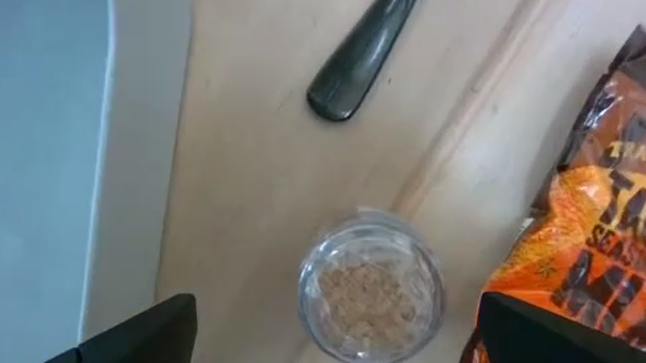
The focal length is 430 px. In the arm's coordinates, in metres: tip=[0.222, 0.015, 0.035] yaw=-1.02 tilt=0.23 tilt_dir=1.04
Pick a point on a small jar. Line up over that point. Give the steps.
Small jar: pixel (373, 306)
Where the gripper would land: (340, 309)
Gap right in the picture ~ 0.007 m
Gap up in the picture ~ 0.002 m
Picture right, in the arm's axes = (cos(yaw), sin(yaw)) = (cos(-1.02), sin(-1.02)) = (0.523, -0.852)
Picture up, in the arm's axes = (-sin(yaw), cos(yaw)) = (0.852, 0.523)
Move = gap right * picture right + gap up * picture up = 0.007 * (0.523, -0.852) + 0.002 * (0.852, 0.523) = (0.005, -0.005) m
Target = tip + move = (0.222, 0.015) + (0.005, -0.005) = (0.227, 0.010) m
Distance to move = sqrt(0.005**2 + (-0.005)**2) = 0.007 m
Already lined up (within 0.02 m)? 0.007 < 0.02, so yes
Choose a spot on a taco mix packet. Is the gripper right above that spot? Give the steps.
Taco mix packet: pixel (628, 231)
Where the gripper would land: (340, 309)
Gap right in the picture ~ 0.091 m
Gap up in the picture ~ 0.016 m
Picture right, in the arm's axes = (cos(yaw), sin(yaw)) = (cos(-1.02), sin(-1.02)) = (0.523, -0.852)
Picture up, in the arm's axes = (-sin(yaw), cos(yaw)) = (0.852, 0.523)
Move = gap right * picture right + gap up * picture up = 0.091 * (0.523, -0.852) + 0.016 * (0.852, 0.523) = (0.061, -0.069) m
Target = tip + move = (0.222, 0.015) + (0.061, -0.069) = (0.283, -0.054) m
Distance to move = sqrt(0.061**2 + (-0.069)**2) = 0.092 m
Lined up (within 0.02 m)? 0.092 >= 0.02, so no
